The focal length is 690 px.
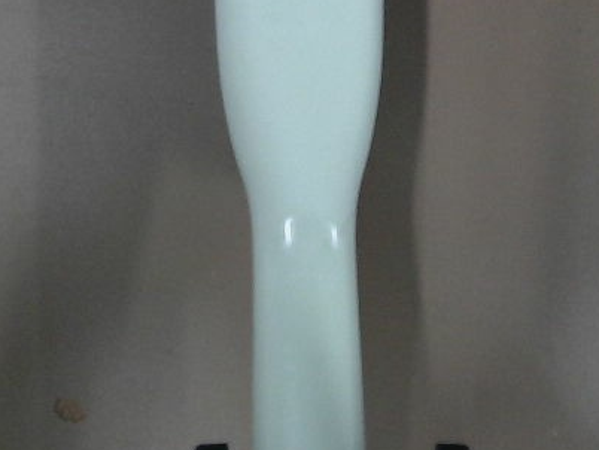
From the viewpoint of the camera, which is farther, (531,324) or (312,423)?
(531,324)

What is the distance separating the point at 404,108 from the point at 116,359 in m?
0.118

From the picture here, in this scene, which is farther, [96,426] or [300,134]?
[96,426]

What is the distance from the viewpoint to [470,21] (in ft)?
0.694

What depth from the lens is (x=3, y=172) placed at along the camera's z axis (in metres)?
0.210

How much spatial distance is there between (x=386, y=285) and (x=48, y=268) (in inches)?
4.12

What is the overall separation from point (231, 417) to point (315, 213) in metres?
0.090

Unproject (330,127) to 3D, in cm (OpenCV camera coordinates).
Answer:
(0.7, -2.2, 15.8)

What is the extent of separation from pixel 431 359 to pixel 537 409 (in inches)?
1.46

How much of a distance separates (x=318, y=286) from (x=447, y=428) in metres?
0.093

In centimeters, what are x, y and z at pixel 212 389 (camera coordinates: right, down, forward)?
(-2.7, 5.2, 21.5)

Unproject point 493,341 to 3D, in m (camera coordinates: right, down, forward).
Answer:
(0.061, 0.037, 0.217)

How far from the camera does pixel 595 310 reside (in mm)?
217

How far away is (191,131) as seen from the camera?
0.211 metres

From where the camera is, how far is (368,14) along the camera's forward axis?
0.160 meters

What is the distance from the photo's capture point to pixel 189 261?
21.3cm

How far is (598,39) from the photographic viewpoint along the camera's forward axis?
0.213 meters

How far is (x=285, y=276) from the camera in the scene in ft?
0.504

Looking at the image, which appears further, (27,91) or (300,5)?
(27,91)

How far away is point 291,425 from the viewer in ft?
0.485

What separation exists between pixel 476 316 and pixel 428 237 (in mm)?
29
